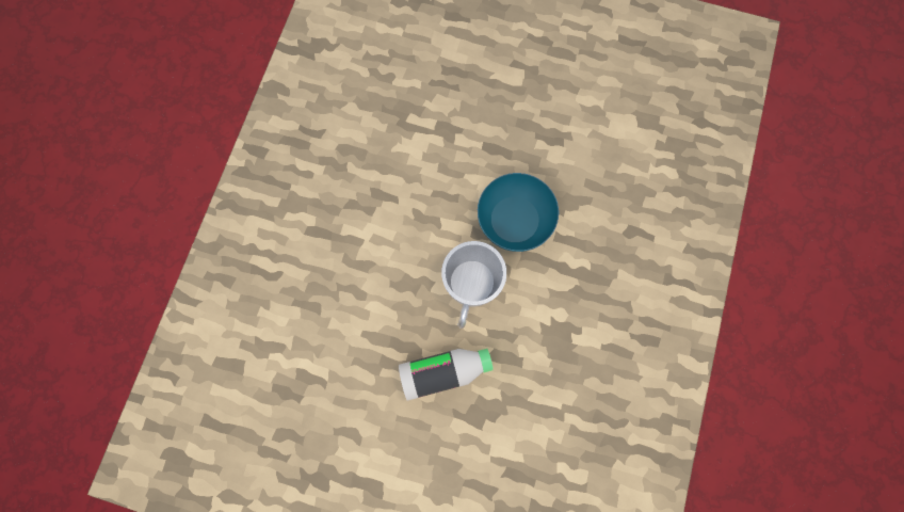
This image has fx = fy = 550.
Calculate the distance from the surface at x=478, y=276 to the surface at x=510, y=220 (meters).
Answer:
0.095 m
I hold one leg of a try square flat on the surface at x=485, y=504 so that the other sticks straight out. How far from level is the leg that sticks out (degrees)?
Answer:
90 degrees
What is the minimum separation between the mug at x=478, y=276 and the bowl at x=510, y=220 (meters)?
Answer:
0.015 m
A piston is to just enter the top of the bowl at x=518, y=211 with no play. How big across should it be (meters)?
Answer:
0.110 m
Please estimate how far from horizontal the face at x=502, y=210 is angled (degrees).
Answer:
0 degrees
